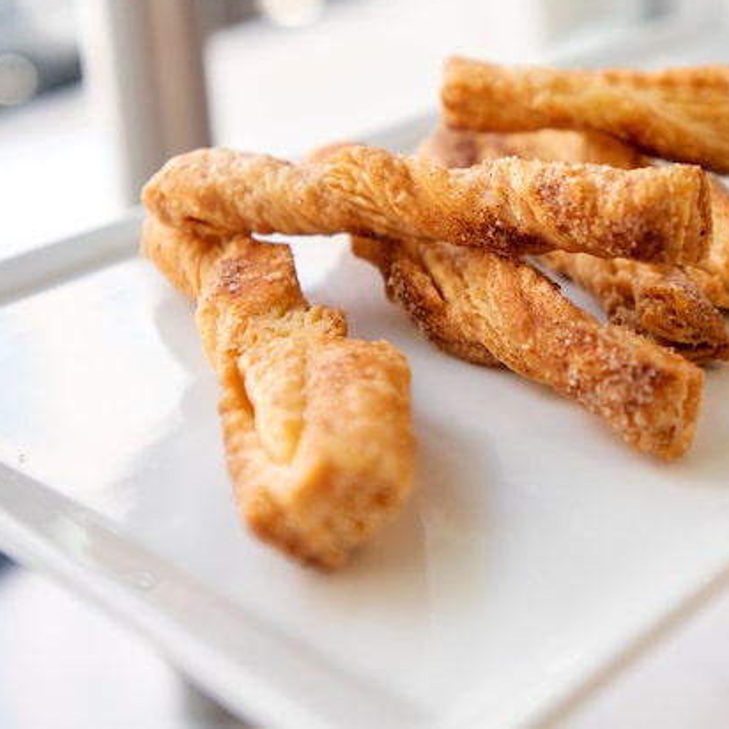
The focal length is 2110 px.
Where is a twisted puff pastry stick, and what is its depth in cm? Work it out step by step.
Location: (439, 199)
Endpoints: (147, 188), (710, 214)
Span in the image = sqrt((710 - 147)^2 + (214 - 188)^2) = 564 px
Physical span ≈ 12.5 cm
Distance from the camera = focal length * physical span / span in the image = 2110 * 12.5 / 564 = 46.8 cm
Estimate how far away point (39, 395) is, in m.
0.46
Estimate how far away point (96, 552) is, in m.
0.41
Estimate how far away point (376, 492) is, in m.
0.41
